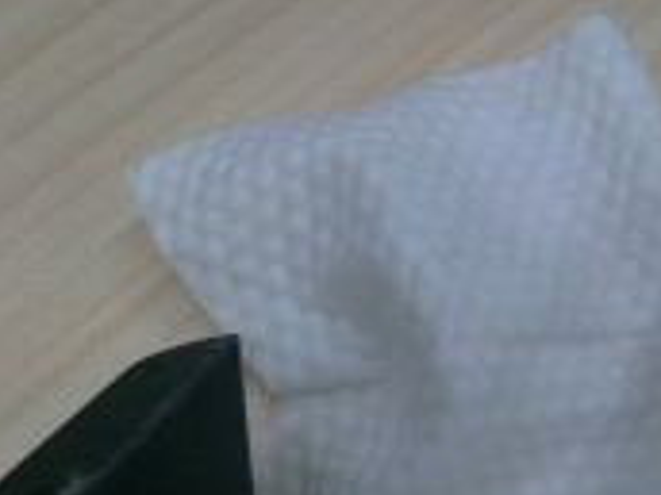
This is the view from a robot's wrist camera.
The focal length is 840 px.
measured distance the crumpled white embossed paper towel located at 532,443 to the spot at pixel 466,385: 0.9 centimetres
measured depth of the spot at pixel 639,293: 9.6 centimetres
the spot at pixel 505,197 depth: 10.9 centimetres
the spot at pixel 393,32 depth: 14.7 centimetres
